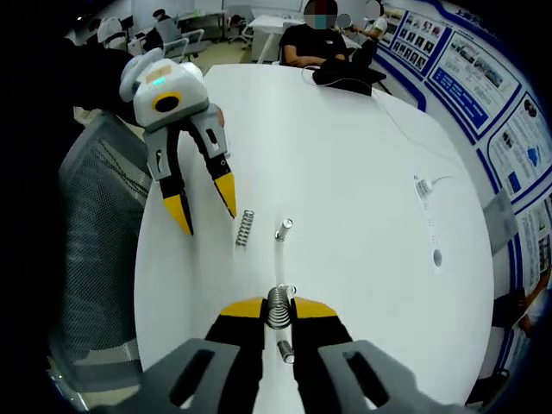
Prompt: Please tell me the depth of the spot at pixel x=391, y=297 as seen from the camera.
Response: 245 millimeters.

Prompt: How much deeper does the spot at pixel x=429, y=185 sit in the image than the spot at pixel x=134, y=283?
Response: 111 millimeters.

Prompt: Please verify whether the lens is less than 750 millimeters from the spot at pixel x=335, y=198. True or false?
Response: True.

